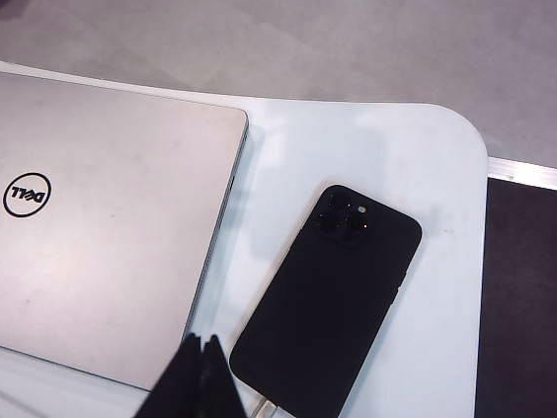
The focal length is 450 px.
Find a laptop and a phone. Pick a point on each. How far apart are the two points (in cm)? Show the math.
Laptop: pixel (74, 211), depth ≈ 36.2 cm
Phone: pixel (330, 293), depth ≈ 32.3 cm
Difference across the image ≈ 20.6 cm
Depth difference = 36.2 - 32.3 = 3.9 cm
Distance = √(difference across the image² + depth difference²) = √(20.6² + 3.9²) = 21.0 cm
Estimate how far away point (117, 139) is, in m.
0.388
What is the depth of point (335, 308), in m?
0.318
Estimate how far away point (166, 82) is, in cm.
132.0
